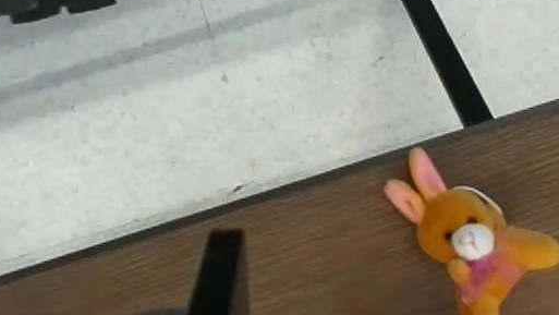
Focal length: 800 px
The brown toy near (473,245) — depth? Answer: 14.2 in.
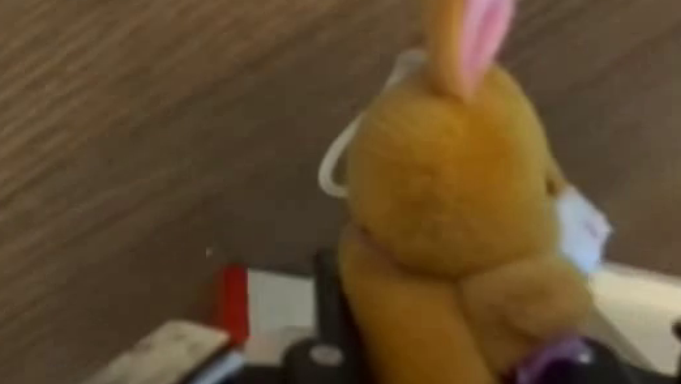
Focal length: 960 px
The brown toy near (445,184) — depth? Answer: 5.4 in.
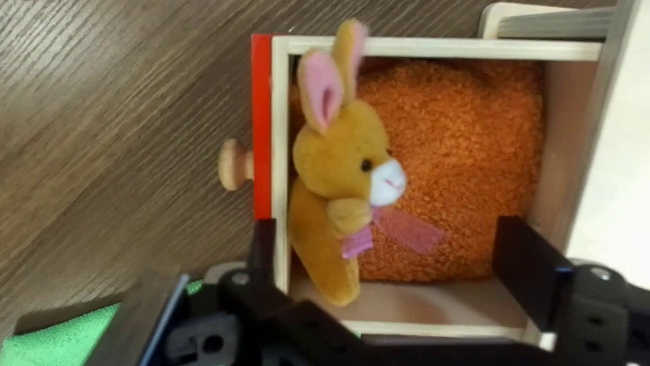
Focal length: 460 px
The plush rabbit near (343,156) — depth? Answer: 6.1 in.
